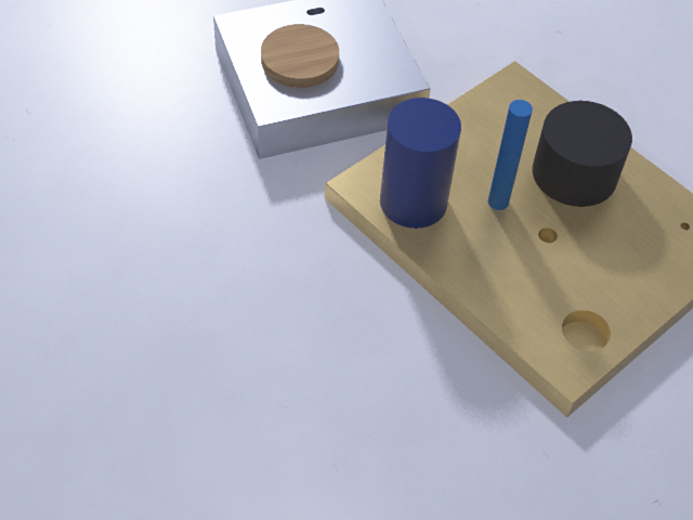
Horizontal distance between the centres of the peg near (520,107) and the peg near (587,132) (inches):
2 inches
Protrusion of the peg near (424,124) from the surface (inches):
2 inches
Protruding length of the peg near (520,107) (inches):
3 inches
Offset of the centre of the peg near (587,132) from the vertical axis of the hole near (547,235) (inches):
2 inches
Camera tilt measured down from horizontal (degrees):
53°
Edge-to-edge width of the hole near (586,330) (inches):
1 inch
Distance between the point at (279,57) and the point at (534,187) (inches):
6 inches
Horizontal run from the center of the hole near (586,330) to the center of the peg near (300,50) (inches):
8 inches
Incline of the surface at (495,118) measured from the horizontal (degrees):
0°
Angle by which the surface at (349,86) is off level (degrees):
0°
